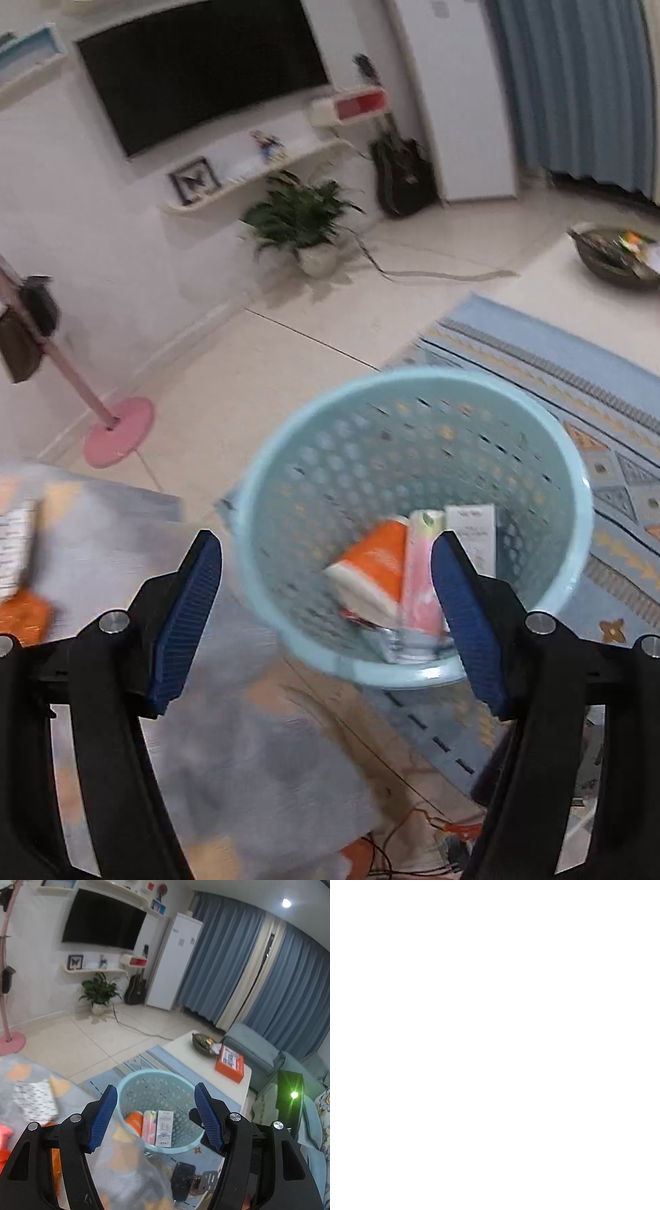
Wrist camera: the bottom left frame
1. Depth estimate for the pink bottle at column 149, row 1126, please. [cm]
46.8 centimetres
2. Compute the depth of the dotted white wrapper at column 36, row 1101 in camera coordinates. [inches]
6.8 inches
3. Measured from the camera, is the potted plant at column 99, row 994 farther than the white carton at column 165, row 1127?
Yes
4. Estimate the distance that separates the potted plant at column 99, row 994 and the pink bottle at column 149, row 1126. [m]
1.634 metres
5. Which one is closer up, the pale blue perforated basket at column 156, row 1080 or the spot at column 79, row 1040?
The pale blue perforated basket at column 156, row 1080
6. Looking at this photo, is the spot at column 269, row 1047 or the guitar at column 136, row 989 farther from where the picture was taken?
The guitar at column 136, row 989
